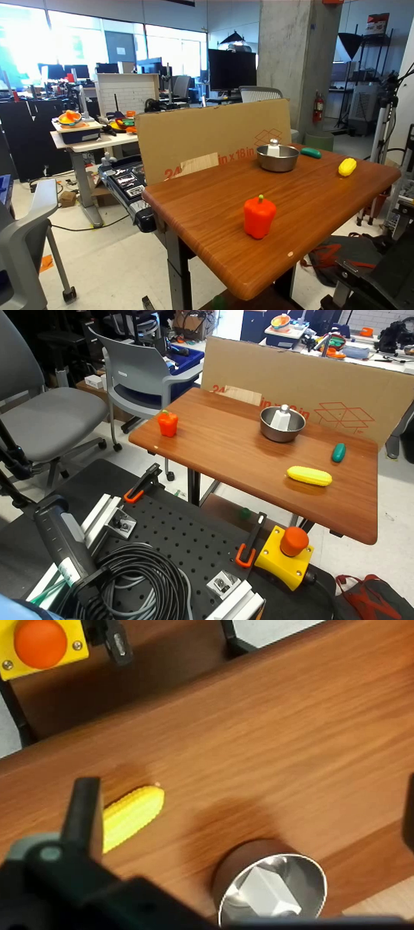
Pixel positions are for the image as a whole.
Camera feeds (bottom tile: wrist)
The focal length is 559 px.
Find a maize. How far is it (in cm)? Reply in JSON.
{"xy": [131, 816], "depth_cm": 51.4}
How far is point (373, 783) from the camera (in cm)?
64.1
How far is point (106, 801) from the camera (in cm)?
52.8
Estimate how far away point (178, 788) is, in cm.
55.0
